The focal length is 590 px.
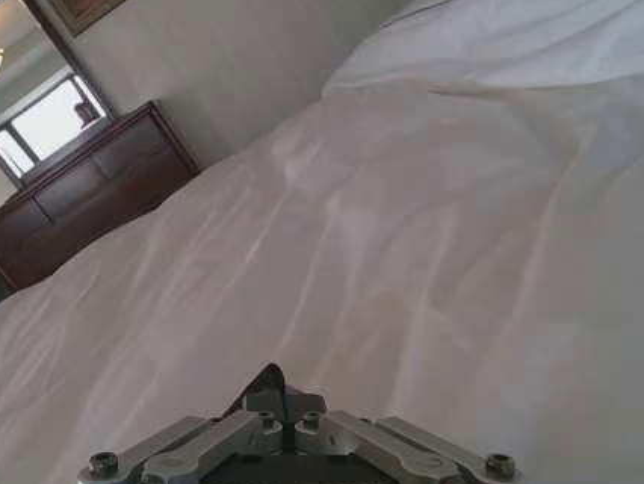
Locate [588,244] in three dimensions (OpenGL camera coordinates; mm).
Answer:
(131, -2, -310)

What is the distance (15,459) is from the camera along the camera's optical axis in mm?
488

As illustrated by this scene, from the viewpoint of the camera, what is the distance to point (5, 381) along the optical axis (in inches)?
29.68

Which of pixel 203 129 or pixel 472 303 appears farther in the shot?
pixel 203 129

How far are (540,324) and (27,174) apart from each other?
3373 mm

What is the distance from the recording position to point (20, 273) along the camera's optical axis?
2.845m

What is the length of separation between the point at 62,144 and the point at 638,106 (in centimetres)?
322.3

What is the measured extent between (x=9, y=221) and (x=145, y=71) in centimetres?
110.0

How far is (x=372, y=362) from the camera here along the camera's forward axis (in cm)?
35.5

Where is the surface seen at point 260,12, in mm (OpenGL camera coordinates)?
(-340, 1253, -3272)

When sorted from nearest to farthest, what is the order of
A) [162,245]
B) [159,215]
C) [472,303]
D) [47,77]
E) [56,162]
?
[472,303], [162,245], [159,215], [56,162], [47,77]

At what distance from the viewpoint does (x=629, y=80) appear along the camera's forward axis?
494 mm

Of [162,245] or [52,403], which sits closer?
[52,403]

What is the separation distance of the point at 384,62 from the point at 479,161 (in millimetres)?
688

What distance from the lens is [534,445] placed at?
0.764 feet

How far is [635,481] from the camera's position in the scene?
20.2 cm

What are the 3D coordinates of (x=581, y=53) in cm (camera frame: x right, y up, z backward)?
(22.5, 16.4, -55.4)

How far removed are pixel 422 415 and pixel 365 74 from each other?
1.031 meters

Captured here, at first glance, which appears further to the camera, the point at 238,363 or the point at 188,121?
the point at 188,121

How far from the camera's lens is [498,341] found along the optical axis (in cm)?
28.9

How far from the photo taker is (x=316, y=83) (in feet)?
11.197

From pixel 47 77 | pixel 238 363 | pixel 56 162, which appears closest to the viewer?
pixel 238 363

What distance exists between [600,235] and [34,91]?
131.94 inches
